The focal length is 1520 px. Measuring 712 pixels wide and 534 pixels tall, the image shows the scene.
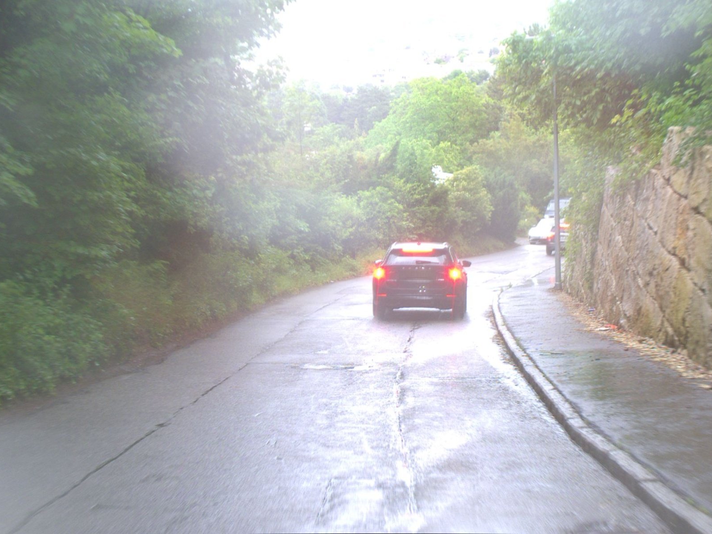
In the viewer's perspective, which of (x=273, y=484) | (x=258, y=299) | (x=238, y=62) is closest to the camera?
(x=273, y=484)

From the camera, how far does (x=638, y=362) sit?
53.7 feet

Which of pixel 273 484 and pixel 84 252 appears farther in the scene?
pixel 84 252

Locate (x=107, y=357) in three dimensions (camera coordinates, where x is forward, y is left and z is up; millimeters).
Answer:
(17147, 2797, -1004)

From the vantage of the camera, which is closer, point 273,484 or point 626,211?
point 273,484

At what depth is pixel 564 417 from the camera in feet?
43.4

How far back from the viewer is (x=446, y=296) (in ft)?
91.5

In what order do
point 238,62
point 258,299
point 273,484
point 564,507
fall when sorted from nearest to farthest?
point 564,507
point 273,484
point 238,62
point 258,299

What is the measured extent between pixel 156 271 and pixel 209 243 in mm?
5120

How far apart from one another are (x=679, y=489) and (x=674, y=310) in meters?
9.60

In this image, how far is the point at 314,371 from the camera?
1796 centimetres

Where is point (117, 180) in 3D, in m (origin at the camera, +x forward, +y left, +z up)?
(17.78, 2.78, 1.01)

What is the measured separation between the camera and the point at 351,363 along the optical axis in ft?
61.9

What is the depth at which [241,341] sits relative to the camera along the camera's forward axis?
74.3 feet

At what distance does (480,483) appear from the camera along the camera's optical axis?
32.4 feet

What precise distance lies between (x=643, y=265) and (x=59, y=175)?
866cm

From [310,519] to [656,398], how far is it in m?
5.32

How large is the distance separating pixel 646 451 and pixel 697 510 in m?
1.85

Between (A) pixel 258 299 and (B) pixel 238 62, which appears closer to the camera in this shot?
(B) pixel 238 62

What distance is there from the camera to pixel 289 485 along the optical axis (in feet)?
32.0

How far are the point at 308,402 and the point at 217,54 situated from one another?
13636mm

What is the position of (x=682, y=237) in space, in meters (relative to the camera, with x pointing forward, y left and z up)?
(18.04, -3.87, 0.34)

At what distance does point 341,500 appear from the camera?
9.14 metres
